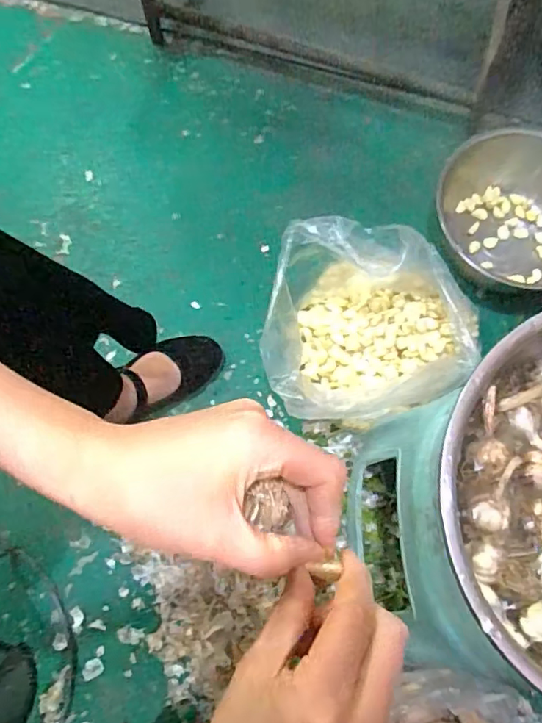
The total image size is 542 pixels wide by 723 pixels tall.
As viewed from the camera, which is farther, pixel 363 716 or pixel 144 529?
pixel 144 529

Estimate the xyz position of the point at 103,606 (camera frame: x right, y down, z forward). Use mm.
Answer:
(-205, 316, 698)

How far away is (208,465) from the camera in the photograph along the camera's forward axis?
22.8 centimetres

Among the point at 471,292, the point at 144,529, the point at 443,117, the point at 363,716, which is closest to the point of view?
the point at 363,716

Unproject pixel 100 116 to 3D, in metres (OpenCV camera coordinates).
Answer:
(-0.265, -0.384, 0.972)

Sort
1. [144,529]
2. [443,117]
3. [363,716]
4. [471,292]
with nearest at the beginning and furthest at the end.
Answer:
1. [363,716]
2. [144,529]
3. [471,292]
4. [443,117]

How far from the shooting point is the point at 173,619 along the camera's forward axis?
0.69 metres

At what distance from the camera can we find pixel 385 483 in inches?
29.26

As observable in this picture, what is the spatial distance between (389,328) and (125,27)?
0.69 m

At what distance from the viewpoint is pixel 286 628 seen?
233mm

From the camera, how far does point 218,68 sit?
981 millimetres

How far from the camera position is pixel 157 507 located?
231mm

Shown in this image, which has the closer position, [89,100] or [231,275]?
[231,275]

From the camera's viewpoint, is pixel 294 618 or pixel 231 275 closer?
pixel 294 618

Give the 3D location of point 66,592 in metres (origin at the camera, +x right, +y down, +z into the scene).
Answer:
(-0.252, 0.299, 0.705)

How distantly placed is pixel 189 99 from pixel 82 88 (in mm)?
176

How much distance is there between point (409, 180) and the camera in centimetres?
92.3

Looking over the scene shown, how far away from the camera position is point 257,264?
86.2 cm

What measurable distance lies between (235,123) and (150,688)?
84.2cm

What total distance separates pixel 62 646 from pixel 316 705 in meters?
0.60

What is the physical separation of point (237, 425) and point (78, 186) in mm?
793

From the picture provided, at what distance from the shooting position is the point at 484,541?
15.45 inches

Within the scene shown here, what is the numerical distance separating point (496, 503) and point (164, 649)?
48.3cm
